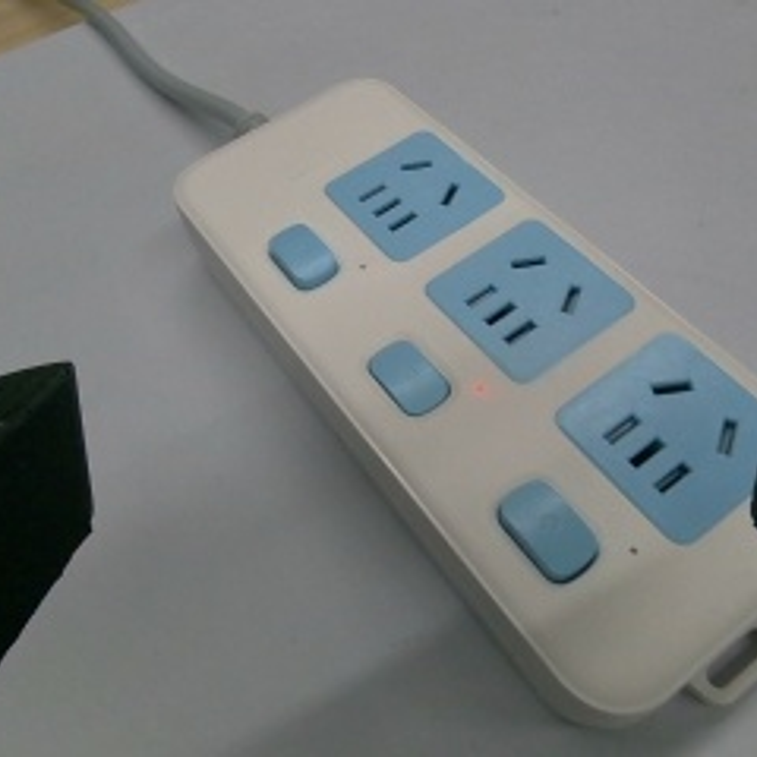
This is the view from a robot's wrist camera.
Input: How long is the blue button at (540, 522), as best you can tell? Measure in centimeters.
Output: 1.8 centimeters.
